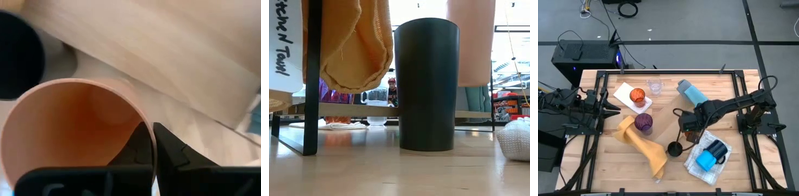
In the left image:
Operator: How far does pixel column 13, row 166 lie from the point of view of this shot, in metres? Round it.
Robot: 0.09
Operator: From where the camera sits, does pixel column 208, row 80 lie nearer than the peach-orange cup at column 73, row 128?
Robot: no
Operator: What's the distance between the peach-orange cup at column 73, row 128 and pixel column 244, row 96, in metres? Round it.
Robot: 0.25
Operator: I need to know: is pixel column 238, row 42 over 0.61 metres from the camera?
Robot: no
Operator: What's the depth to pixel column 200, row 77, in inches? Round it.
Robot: 10
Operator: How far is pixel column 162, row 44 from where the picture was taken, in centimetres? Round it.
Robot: 24
